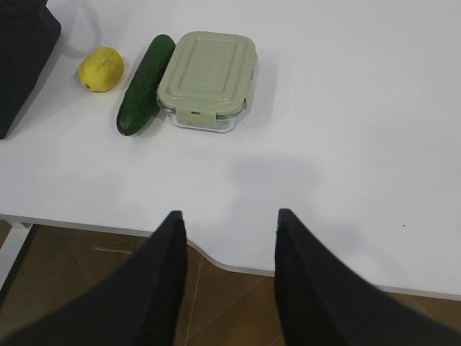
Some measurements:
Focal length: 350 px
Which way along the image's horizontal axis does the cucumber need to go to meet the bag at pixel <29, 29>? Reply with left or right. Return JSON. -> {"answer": "left"}
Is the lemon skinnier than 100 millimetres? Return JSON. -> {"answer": true}
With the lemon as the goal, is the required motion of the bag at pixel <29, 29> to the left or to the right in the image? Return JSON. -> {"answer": "right"}
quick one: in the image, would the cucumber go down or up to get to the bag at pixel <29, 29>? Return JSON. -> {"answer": "up"}
